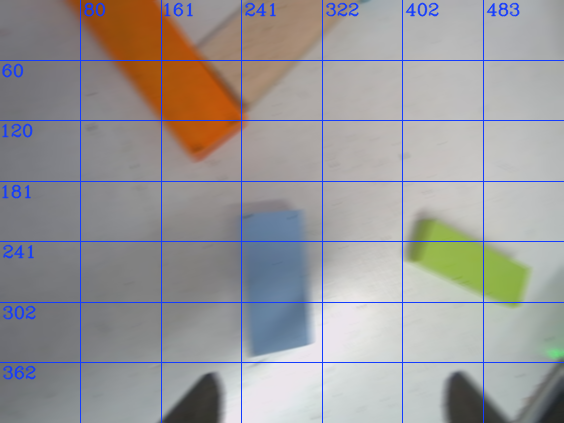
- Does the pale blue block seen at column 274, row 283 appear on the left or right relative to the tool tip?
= left
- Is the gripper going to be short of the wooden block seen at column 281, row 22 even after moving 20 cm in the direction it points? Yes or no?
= No
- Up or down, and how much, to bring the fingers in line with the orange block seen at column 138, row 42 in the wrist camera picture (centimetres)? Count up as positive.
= +8.4
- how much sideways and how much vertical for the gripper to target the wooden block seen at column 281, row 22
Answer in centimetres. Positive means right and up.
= -1.6, +9.1
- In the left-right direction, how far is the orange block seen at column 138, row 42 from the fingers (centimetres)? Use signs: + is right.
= -7.1
